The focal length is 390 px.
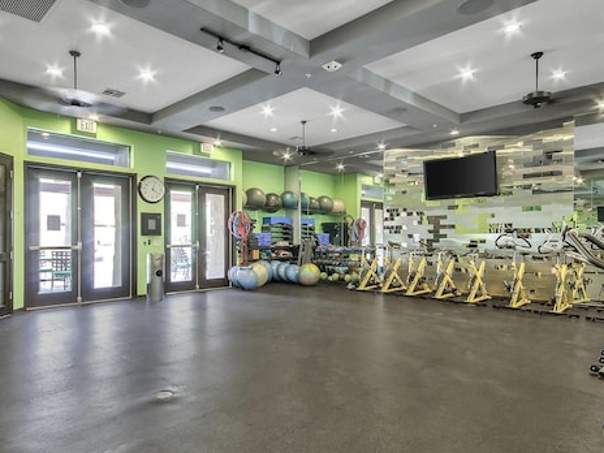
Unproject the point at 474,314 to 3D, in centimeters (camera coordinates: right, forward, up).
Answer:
(278, 651, -142)

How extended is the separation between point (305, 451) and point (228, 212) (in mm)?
7800

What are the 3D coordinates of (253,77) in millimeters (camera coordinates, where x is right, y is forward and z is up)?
(-705, 5578, 2123)

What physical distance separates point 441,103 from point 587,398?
5331 mm

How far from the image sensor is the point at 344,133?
918 centimetres

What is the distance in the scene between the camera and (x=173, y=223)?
8753 mm

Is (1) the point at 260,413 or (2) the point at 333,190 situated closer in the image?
(1) the point at 260,413

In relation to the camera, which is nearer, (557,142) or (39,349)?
(39,349)

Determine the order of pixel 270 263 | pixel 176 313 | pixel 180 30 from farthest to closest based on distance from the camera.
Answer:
pixel 270 263 → pixel 176 313 → pixel 180 30

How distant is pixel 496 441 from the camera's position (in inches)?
97.9

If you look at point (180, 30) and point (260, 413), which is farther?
point (180, 30)

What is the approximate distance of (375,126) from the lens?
8.60 meters

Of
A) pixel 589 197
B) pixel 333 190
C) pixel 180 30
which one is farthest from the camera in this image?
pixel 333 190

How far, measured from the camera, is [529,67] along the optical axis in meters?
5.61

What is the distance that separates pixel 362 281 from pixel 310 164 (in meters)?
3.77

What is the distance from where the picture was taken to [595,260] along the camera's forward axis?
232 centimetres

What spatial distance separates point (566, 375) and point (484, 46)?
12.6 feet

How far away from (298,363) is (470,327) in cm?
292

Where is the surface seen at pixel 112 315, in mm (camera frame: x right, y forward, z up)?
(-3039, 6151, -1427)

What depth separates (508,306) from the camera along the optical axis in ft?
23.1

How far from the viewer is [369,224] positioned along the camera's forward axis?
41.1ft

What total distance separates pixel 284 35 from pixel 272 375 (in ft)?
12.2

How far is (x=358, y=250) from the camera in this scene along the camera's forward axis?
1014 cm
